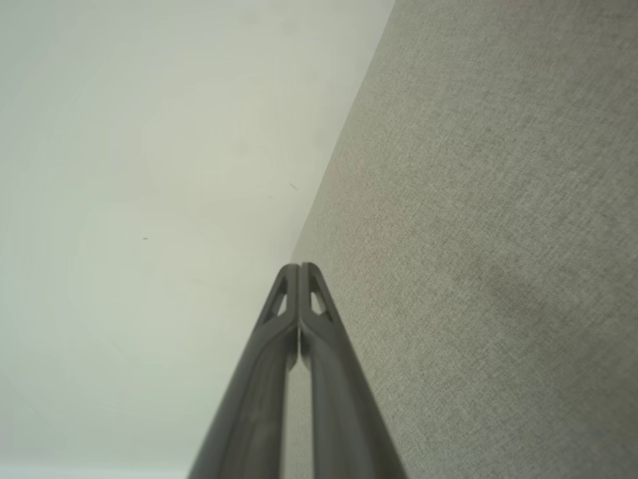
Question: I'd like to know which is nearer the camera: pixel (407, 371) or pixel (483, 387).
Answer: The closer one is pixel (483, 387).

Question: I'd like to know which is nearer the camera: pixel (636, 243) or pixel (571, 137).
Answer: The closer one is pixel (636, 243).

Question: I'd like to know which is nearer the camera: pixel (619, 163) or pixel (438, 309).
Answer: The closer one is pixel (619, 163).

Question: Checking: how far is pixel (528, 136) from my camera right now? I need it in centimeters. A rough figure will do.
Answer: Somewhere near 17 cm.

Question: What is the true 3D distance from pixel (438, 309) to pixel (407, 371)? I need it in centimeters. A rough figure will do.
Answer: Around 5 cm, point to point.

